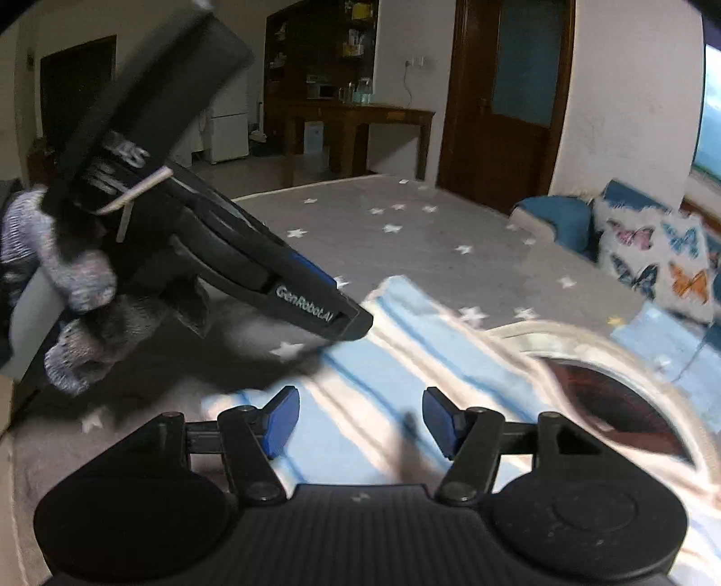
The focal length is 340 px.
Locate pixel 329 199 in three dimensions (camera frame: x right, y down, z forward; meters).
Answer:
(-0.048, -0.181, 0.514)

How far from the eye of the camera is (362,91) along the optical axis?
217.9 cm

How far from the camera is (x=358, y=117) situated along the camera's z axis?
5.834ft

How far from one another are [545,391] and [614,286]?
11.63 inches

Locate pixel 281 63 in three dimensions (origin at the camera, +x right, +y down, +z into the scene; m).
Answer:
(-1.016, -3.241, 3.397)

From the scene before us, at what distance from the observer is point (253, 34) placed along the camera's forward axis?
315.2cm

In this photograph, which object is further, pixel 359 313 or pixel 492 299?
pixel 492 299

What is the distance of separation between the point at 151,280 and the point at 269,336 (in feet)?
0.402

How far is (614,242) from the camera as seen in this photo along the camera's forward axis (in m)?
1.035

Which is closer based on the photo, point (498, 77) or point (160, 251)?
point (160, 251)

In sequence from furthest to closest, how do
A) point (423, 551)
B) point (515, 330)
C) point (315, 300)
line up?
point (515, 330), point (315, 300), point (423, 551)

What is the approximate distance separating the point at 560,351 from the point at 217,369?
0.924ft

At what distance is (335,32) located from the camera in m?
2.659

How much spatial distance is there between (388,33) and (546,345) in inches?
115.24

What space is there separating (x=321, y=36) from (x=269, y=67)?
0.986 m

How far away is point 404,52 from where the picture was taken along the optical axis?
203.0 centimetres

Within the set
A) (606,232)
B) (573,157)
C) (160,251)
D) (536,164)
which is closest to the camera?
(160,251)

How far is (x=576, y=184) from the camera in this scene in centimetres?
150.0

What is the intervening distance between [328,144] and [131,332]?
14.035 ft

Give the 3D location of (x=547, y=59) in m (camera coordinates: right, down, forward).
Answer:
(1.247, -1.671, 1.474)

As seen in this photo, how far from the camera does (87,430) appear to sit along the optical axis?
0.516 ft

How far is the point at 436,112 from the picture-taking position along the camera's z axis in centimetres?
207.9
